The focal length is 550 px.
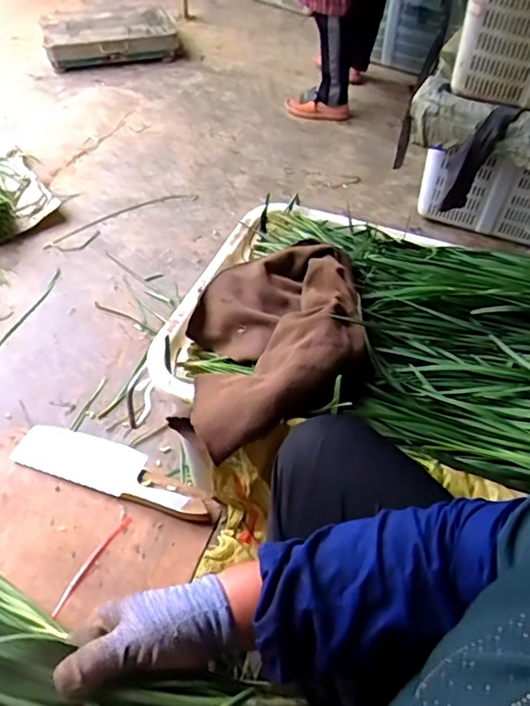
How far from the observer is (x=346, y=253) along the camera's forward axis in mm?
895

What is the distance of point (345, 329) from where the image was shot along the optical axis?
0.758 m

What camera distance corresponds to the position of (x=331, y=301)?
794 mm

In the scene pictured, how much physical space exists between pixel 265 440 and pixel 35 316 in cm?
86.3

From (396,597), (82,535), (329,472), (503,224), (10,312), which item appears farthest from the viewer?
(503,224)

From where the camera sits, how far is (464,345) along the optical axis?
2.632 feet

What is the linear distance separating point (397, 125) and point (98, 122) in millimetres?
1098

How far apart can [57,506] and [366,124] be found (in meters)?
1.850

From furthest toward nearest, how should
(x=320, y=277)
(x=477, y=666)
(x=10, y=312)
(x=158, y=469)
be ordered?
(x=10, y=312), (x=158, y=469), (x=320, y=277), (x=477, y=666)

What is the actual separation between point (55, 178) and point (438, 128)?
1.112 meters

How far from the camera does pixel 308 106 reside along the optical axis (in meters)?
2.039

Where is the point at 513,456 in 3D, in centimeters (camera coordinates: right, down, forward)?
(30.1, 12.6, 66.8)

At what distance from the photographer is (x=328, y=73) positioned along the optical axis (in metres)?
1.959

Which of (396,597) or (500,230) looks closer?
(396,597)

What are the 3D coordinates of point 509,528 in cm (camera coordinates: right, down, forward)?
(16.3, 11.7, 36.6)

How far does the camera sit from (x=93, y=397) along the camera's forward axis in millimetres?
1162

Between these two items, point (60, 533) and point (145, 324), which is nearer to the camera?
point (60, 533)

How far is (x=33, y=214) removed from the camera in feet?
5.028

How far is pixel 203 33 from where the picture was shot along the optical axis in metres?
2.515

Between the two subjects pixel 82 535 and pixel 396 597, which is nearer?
pixel 396 597

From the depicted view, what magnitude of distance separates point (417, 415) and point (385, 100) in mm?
1882

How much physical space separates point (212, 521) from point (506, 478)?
14.27 inches

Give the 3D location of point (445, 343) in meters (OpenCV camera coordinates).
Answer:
(0.263, -0.014, 0.807)
